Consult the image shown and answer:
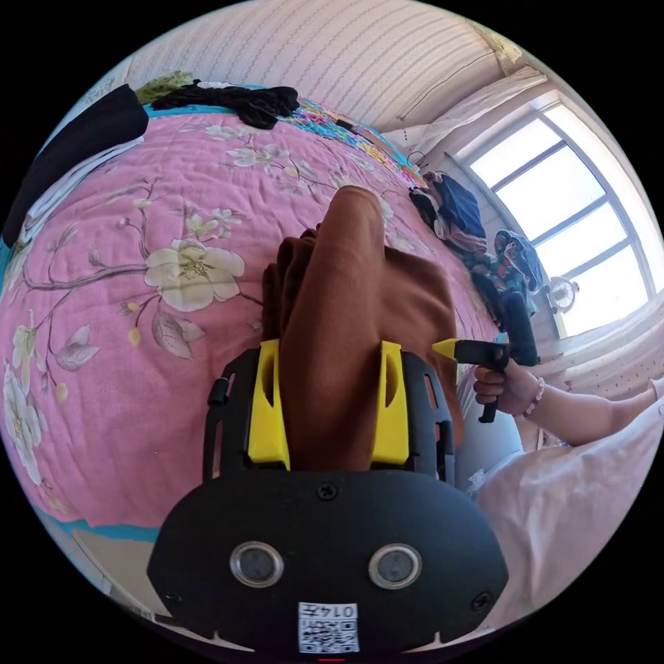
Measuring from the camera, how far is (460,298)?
534 mm

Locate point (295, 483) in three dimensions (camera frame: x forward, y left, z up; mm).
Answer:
(47, 11, -42)

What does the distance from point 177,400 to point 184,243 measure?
6.66 inches

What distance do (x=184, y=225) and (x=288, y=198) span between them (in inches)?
7.83

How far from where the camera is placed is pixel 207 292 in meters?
0.171

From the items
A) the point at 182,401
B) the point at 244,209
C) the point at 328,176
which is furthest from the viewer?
the point at 328,176

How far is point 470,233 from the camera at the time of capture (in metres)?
0.599

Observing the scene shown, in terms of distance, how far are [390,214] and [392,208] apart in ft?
0.169

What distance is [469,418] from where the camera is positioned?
45.7 cm

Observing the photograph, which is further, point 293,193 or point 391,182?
point 391,182

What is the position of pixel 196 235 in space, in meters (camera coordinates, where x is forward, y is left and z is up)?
(0.175, 0.162, 0.121)

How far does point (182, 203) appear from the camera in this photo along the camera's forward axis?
17.1 centimetres

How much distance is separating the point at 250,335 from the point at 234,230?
0.463ft

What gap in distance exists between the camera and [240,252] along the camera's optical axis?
0.662ft

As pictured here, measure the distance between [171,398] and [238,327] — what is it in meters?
0.094

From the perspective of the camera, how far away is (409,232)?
19.43 inches

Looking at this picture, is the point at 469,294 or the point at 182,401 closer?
the point at 182,401

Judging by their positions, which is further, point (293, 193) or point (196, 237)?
point (293, 193)

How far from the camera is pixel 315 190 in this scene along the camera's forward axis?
1.142ft

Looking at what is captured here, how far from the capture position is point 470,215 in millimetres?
595

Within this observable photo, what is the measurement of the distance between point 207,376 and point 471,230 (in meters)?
0.928

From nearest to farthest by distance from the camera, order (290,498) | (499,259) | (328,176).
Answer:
(290,498) < (328,176) < (499,259)

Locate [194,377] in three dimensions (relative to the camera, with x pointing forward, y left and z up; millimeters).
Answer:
(146, 126, -35)
